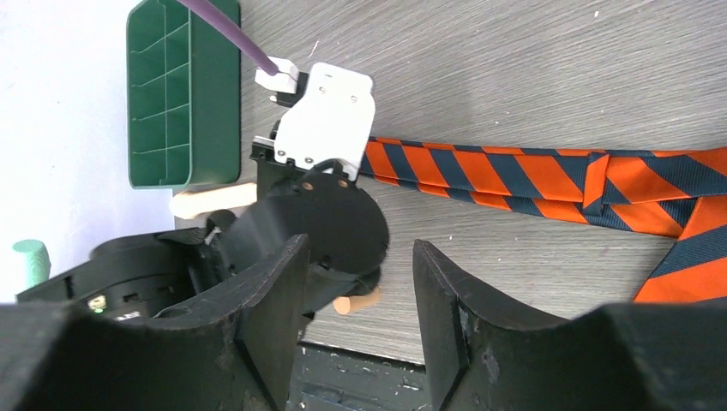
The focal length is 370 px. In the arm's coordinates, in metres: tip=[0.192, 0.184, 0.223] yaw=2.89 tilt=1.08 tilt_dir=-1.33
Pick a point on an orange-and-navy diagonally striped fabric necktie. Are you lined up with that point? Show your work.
Orange-and-navy diagonally striped fabric necktie: at (642, 192)
Spot straight below the gripper: (529, 228)
Offset right in the image ~ 0.078 m
Offset up in the image ~ 0.027 m
Image right, in the arm's axes = (cos(yaw), sin(yaw)) = (cos(2.89), sin(2.89)) = (-0.969, 0.249)
Image up, in the arm's axes = (-sin(yaw), cos(yaw)) = (-0.249, -0.969)
Move = offset right * image right + offset up * image up = 0.078 * (-0.969, 0.249) + 0.027 * (-0.249, -0.969) = (-0.082, -0.007) m
New position = tip + move = (0.192, 0.184) + (-0.082, -0.007) = (0.110, 0.177) m
Length of the move = sqrt((-0.082)**2 + (-0.007)**2) = 0.082 m
Lined up (within 0.02 m)? 0.082 >= 0.02, so no
